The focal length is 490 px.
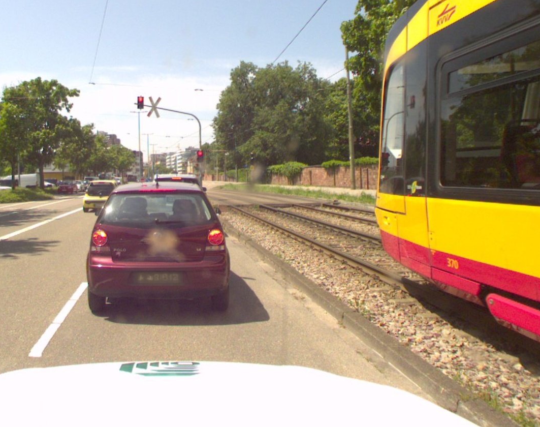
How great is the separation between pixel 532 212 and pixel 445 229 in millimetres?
1141

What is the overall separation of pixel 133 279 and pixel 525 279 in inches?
133

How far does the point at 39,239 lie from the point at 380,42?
9017 millimetres

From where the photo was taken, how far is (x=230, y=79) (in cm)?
7445

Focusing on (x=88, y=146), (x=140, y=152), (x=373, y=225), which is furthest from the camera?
(x=88, y=146)

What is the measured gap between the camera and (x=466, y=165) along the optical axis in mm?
4853

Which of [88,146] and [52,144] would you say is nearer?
[52,144]

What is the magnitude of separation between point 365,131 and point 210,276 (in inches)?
141

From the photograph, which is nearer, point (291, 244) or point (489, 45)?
point (489, 45)

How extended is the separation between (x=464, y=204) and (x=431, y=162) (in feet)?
8.34

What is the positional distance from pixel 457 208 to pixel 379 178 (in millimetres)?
1783

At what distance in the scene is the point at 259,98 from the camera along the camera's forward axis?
72033mm

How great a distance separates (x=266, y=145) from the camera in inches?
3038

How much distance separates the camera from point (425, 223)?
217 inches

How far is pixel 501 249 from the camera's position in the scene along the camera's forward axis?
451 centimetres

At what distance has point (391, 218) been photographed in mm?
6282

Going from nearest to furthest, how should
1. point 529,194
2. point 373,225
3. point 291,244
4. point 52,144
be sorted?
point 529,194 < point 373,225 < point 291,244 < point 52,144

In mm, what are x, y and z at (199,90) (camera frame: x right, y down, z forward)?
(-3639, -6096, 24189)

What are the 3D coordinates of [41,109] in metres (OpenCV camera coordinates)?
(-22.34, -10.00, 44.08)

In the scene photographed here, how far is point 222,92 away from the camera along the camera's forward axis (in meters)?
74.1

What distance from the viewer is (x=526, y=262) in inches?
164

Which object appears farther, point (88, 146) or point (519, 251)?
point (88, 146)

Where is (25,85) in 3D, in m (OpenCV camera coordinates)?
(-24.60, -12.65, 44.75)
